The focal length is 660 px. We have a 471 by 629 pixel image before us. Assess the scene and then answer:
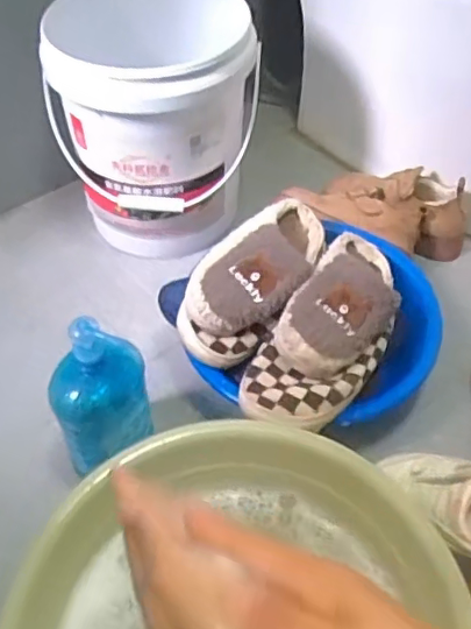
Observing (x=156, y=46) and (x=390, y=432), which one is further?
(x=156, y=46)

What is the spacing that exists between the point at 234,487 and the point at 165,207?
42.0cm

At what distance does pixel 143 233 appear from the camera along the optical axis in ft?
3.373

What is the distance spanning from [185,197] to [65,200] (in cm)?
27.4

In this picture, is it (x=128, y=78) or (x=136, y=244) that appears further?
(x=136, y=244)

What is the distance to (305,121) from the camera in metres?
1.234

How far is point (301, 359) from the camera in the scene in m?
0.762

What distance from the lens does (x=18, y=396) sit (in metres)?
0.928

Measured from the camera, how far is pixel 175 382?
926mm

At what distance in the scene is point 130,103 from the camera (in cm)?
83.1

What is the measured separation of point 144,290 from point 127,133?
10.15 inches

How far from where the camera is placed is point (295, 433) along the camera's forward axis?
2.305ft

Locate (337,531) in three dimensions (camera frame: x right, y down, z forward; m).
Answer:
(0.106, 0.225, 0.705)

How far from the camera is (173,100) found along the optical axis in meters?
0.822

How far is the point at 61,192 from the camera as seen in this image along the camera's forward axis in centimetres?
114.0

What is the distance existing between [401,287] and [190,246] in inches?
13.66

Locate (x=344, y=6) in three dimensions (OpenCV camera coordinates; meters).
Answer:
(0.171, -0.482, 1.012)

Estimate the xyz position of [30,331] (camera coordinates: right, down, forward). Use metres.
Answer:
(-0.307, 0.024, 0.986)

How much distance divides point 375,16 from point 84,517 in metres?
0.830

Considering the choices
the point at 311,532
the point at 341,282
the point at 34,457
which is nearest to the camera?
the point at 311,532

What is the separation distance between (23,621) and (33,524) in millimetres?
250

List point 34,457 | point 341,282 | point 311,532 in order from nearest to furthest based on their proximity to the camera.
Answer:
point 311,532 → point 341,282 → point 34,457

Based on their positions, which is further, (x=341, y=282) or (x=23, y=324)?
(x=23, y=324)
